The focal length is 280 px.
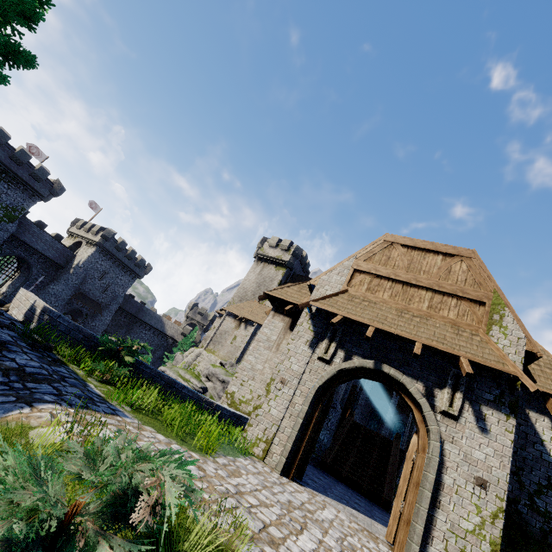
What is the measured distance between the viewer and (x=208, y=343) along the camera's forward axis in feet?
114

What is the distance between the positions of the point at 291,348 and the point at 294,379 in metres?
1.03

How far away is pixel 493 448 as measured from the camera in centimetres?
675

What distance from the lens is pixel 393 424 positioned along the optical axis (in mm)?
34562

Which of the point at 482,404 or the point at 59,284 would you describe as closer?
the point at 482,404

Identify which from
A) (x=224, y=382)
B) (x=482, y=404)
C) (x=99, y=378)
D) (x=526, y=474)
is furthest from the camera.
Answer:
(x=224, y=382)

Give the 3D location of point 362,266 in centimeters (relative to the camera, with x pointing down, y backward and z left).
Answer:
(-35, -1053, -331)

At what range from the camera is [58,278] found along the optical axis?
43.4 meters

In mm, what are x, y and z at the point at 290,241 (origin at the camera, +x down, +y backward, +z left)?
(-5470, -43219, -2228)

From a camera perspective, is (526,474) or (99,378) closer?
(99,378)

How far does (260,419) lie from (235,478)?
3289mm

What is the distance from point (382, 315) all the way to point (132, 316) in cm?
5694

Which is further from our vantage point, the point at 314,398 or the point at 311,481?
the point at 311,481

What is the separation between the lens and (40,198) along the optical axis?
3712 cm

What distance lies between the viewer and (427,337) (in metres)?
8.00

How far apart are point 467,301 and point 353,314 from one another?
3.69m

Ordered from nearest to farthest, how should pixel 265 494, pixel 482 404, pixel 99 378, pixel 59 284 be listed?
1. pixel 265 494
2. pixel 99 378
3. pixel 482 404
4. pixel 59 284

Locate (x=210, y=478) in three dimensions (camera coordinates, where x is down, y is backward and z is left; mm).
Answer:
(3235, -4414, 1055)

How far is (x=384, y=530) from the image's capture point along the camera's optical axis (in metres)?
8.01

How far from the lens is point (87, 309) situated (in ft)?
153

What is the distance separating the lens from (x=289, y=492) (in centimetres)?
637

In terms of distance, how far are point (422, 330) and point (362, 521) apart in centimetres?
553

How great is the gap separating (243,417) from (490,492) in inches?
293
